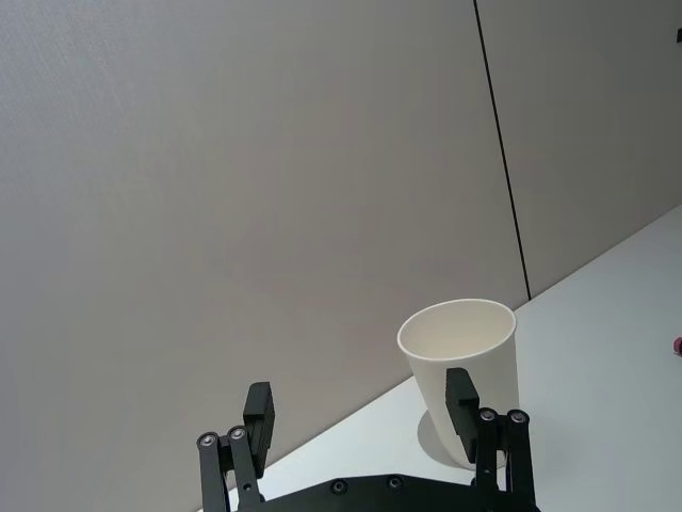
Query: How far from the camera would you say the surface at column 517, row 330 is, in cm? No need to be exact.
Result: 47 centimetres
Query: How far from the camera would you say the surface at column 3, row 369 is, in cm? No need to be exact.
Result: 28 centimetres
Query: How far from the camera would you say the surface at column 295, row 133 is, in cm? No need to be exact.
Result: 37 centimetres
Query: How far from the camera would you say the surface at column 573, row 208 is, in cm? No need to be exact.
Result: 55 centimetres
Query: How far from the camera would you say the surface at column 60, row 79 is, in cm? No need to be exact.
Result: 28 centimetres
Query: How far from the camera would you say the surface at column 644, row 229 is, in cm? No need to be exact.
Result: 62 centimetres
